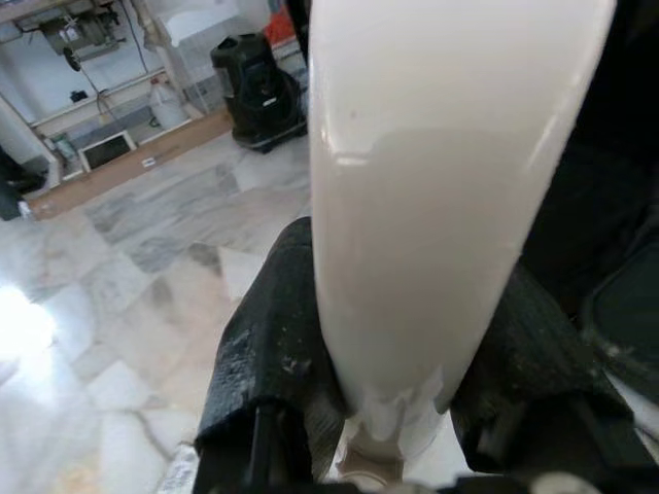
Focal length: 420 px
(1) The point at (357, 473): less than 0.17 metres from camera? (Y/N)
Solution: Y.
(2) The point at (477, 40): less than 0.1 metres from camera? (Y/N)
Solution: Y.
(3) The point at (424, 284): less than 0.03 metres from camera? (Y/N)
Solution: N.
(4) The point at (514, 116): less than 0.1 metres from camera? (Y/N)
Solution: Y.
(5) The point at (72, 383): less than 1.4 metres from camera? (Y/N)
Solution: Y.
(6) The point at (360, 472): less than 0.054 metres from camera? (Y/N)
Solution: N.
